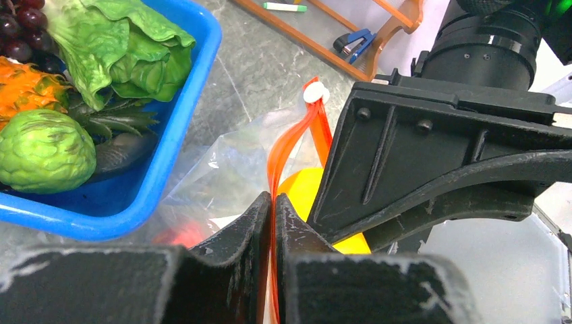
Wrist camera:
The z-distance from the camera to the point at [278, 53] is 59.9 centimetres.
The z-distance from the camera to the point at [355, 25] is 74.6 centimetres.
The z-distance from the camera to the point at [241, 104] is 49.7 centimetres.
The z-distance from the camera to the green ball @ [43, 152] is 22.5 centimetres.
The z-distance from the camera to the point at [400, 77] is 15.6 centimetres.
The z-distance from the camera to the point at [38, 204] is 20.6 centimetres.
